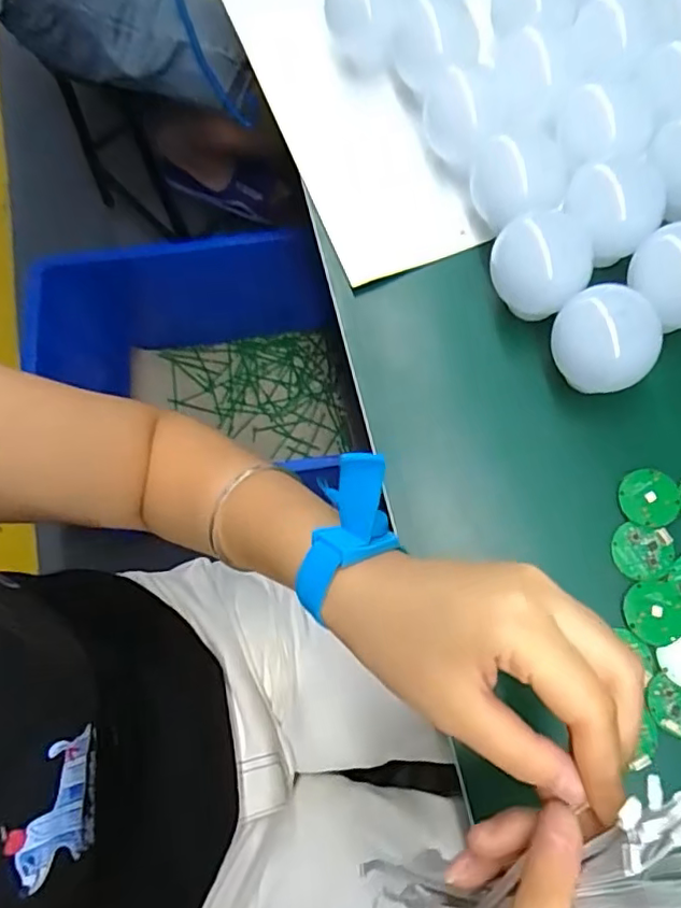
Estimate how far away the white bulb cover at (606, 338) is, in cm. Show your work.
Opposite edges: (551, 338), (663, 338)
True size ≈ 6.6 cm
Size in the image = 663 - 551 = 112 px
Focal length ≈ 600 px
Distance = focal length · true size / size in the image = 600 · 6.6 / 112 = 35.4 cm
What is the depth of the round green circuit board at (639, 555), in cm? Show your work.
Opposite edges: (611, 552), (675, 552)
True size ≈ 3.7 cm
Size in the image = 675 - 611 = 64 px
Distance = focal length · true size / size in the image = 600 · 3.7 / 64 = 34.7 cm
